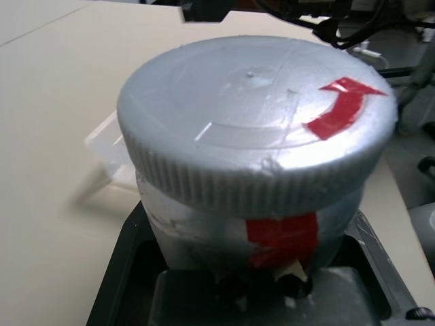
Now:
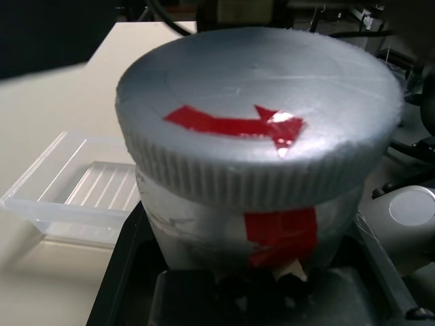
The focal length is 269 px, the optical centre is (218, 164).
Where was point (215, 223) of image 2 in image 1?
on the gripper
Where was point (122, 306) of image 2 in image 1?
on the gripper
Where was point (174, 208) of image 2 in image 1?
on the gripper
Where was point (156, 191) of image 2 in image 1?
on the gripper
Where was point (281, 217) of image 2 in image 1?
on the gripper
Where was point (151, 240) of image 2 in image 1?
on the gripper
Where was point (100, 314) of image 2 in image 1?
on the gripper
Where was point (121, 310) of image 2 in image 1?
on the gripper
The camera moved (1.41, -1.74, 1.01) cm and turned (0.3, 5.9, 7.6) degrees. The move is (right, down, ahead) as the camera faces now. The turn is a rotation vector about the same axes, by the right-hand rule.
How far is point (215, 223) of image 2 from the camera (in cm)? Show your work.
In image 1: it moves with the camera, so can't triangulate
Estimated depth ≈ 5.7 cm
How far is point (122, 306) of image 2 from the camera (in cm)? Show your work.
In image 1: it moves with the camera, so can't triangulate
Estimated depth ≈ 6.4 cm
